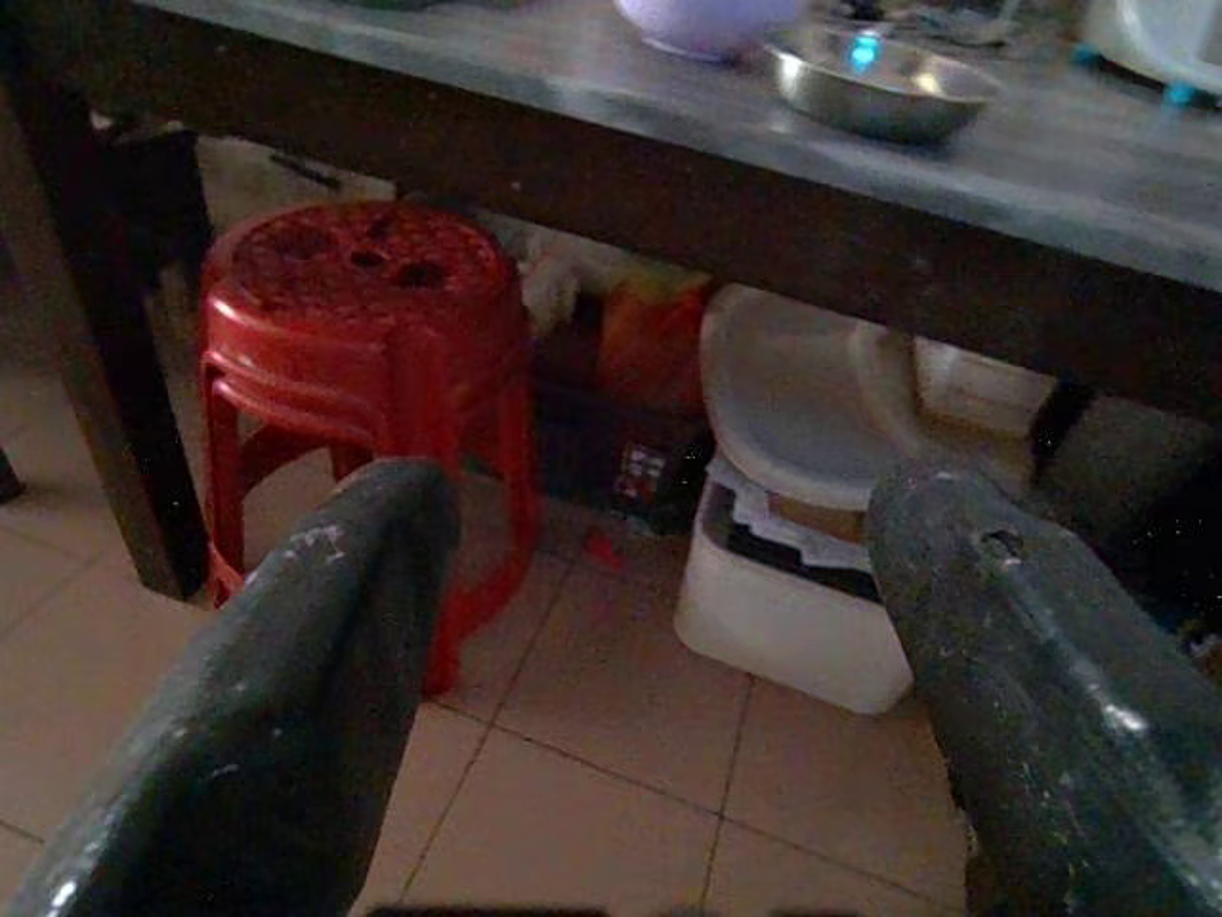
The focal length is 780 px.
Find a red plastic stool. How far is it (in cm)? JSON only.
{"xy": [361, 346], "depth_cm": 64.7}
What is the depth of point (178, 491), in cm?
85.9
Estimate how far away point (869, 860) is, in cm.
88.4
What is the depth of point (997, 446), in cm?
88.1
